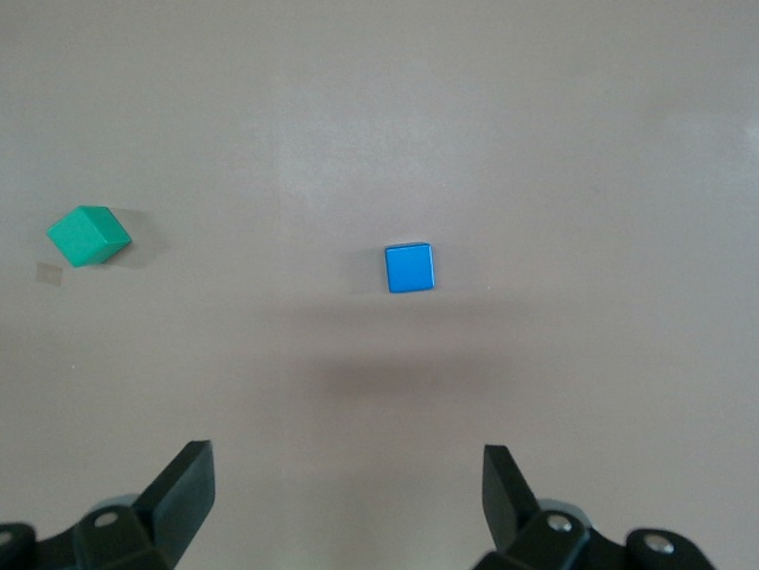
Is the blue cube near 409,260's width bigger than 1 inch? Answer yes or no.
yes
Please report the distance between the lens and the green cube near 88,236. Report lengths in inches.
19
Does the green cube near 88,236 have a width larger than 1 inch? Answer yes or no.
yes
